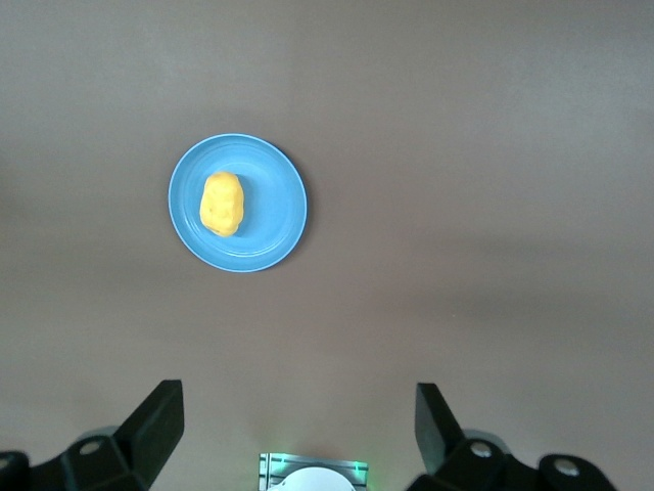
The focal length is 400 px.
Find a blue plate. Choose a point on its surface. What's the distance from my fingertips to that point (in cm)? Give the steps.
Where the fingertips would meet: at (303, 391), depth ≈ 16.4 cm
Blue plate: at (269, 232), depth ≈ 58.7 cm
Ahead = object depth - fingertip depth = 58.7 - 16.4 = 42.3 cm
Right of the fingertips ≈ -7.8 cm
Down from the fingertips ≈ -8.1 cm
Total distance = sqrt(ahead^2 + right^2 + down^2) = sqrt(42.3^2 + (-7.8)^2 + (-8.1)^2) = 43.8 cm
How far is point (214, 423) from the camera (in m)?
0.691
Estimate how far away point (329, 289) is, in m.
0.612
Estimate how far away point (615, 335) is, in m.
0.609
